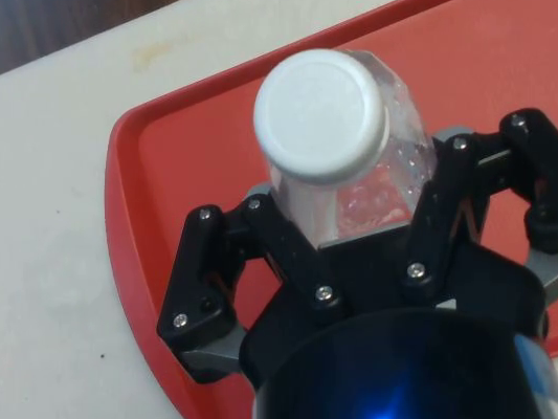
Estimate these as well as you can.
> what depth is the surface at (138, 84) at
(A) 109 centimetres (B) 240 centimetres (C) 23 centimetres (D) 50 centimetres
D
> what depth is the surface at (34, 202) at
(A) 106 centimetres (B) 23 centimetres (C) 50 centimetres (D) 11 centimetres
C
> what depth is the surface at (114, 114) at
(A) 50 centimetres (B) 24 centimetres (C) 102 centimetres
A
